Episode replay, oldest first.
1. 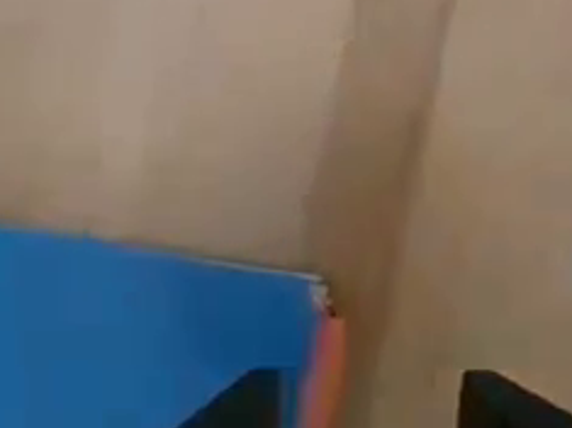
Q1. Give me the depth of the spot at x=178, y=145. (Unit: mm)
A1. Approx. 131 mm.

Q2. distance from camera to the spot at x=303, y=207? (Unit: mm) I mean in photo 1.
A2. Approx. 129 mm.

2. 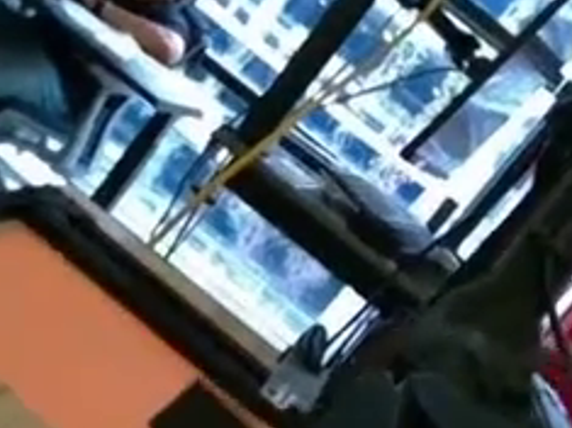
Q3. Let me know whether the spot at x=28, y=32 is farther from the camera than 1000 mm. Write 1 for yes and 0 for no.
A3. 1

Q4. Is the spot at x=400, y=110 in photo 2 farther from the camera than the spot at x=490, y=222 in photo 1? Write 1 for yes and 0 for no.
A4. 1

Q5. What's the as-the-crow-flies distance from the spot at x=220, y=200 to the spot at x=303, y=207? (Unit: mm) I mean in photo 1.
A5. Approx. 14 mm.

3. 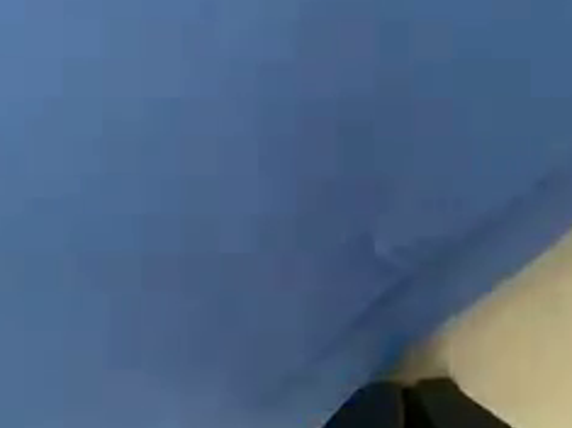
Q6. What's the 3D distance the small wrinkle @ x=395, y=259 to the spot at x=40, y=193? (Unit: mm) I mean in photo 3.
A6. Approx. 49 mm.

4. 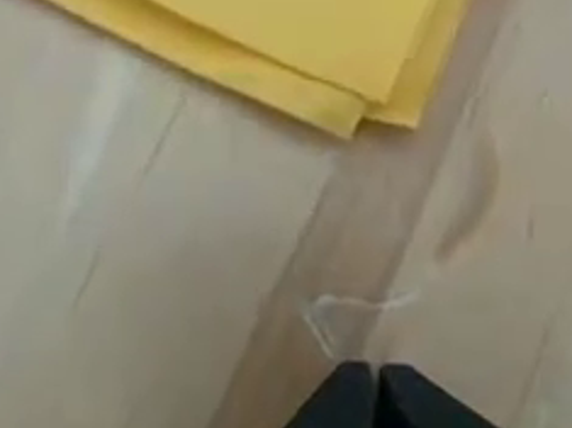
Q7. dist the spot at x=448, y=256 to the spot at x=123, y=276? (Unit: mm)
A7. Approx. 44 mm.

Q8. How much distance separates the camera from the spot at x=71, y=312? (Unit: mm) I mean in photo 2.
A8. Approx. 653 mm.

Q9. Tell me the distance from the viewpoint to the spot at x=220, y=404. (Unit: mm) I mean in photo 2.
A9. Approx. 339 mm.

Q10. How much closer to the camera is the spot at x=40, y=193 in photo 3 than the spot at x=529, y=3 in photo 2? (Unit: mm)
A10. 3028 mm.

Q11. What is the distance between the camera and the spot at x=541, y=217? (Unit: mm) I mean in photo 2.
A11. Approx. 469 mm.

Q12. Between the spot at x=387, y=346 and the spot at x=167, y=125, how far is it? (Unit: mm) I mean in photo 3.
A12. Approx. 43 mm.

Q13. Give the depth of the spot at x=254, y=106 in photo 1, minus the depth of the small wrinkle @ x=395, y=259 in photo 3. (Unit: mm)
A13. 23 mm.

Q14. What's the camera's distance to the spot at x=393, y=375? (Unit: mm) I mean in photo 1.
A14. Approx. 127 mm.

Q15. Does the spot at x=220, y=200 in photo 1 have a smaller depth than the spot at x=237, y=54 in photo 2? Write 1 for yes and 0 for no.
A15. 1

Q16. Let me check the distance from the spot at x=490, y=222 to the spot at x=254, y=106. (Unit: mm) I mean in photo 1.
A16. Approx. 42 mm.

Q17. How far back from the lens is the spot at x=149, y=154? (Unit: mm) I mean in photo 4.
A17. Approx. 105 mm.

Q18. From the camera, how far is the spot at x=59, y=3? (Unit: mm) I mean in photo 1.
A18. Approx. 133 mm.

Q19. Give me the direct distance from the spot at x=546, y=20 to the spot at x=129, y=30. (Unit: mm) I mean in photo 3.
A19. Approx. 50 mm.

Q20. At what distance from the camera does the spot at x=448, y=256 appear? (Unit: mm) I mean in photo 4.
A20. Approx. 107 mm.

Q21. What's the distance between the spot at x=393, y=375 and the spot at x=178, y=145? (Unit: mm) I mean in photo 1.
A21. Approx. 52 mm.

